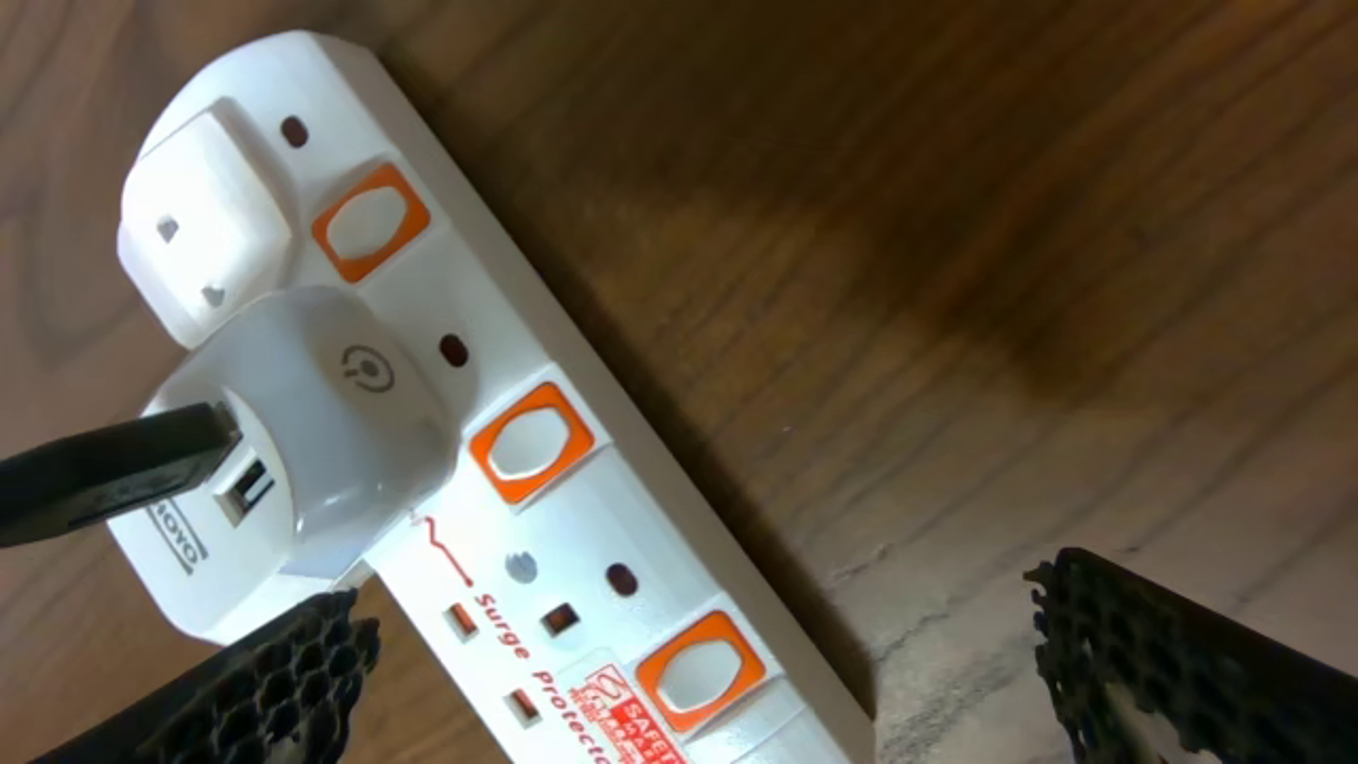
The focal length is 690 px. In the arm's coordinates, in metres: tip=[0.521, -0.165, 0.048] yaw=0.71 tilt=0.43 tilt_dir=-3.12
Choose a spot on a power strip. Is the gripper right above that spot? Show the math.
Power strip: at (616, 637)
Where the gripper would land: (757, 507)
Gap right in the image ~ -0.022 m
Gap up in the image ~ -0.021 m
Image right, in the arm's axes = (cos(yaw), sin(yaw)) = (cos(0.71), sin(0.71)) = (0.758, 0.652)
Image up, in the arm's axes = (-sin(yaw), cos(yaw)) = (-0.652, 0.758)
Move = gap right * image right + gap up * image up = -0.022 * (0.758, 0.652) + (-0.021) * (-0.652, 0.758) = (-0.003, -0.030) m
New position = tip + move = (0.521, -0.165) + (-0.003, -0.030) = (0.518, -0.195) m
Length of the move = sqrt((-0.003)**2 + (-0.030)**2) = 0.030 m
Lined up (within 0.02 m)? 0.030 >= 0.02, so no
